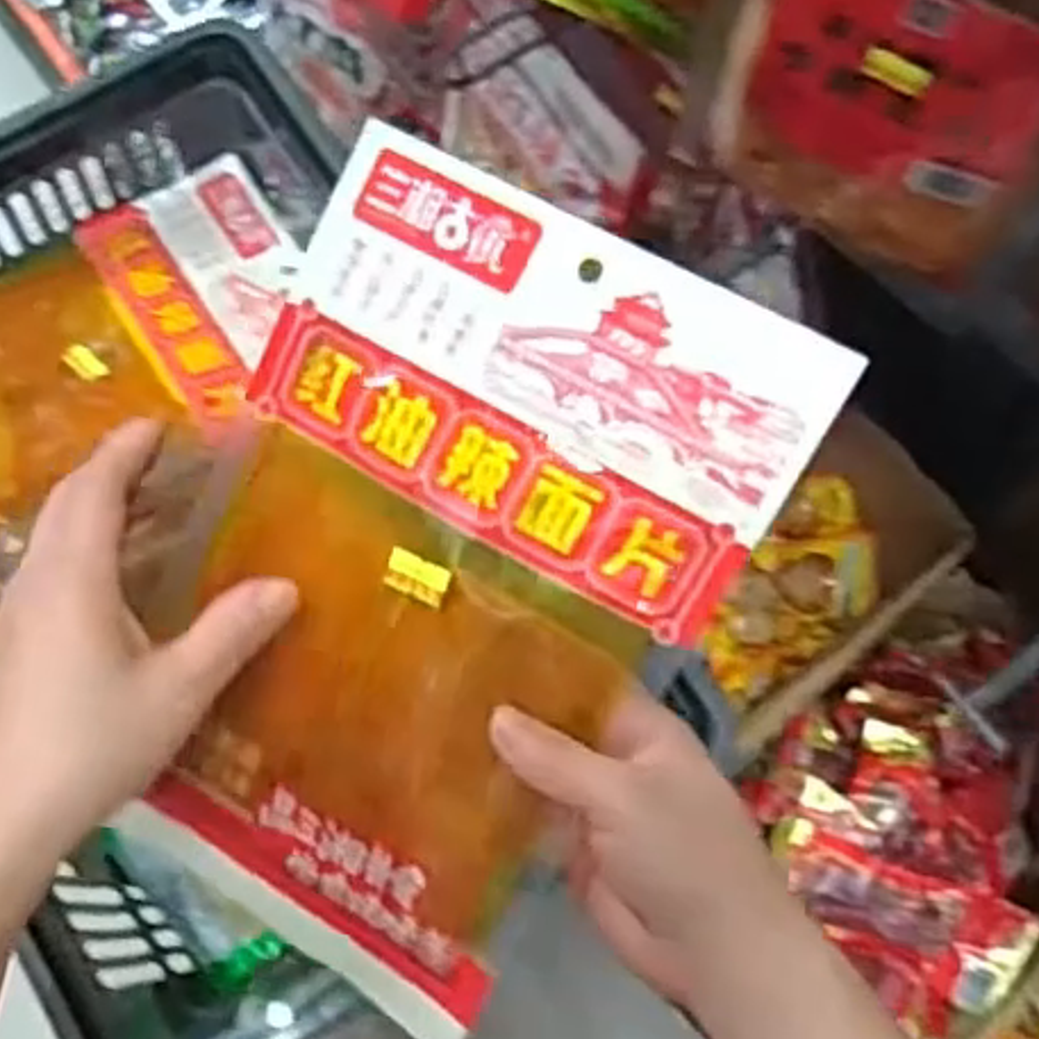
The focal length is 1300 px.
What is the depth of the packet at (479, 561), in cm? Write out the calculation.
Opposite edges: (622, 240), (230, 899)
True size ≈ 25.9 cm
Size in the image = sqrt((622 - 230)^2 + (899 - 240)^2) = 767 px
Distance = focal length * true size / size in the image = 1300 * 25.9 / 767 = 43.9 cm
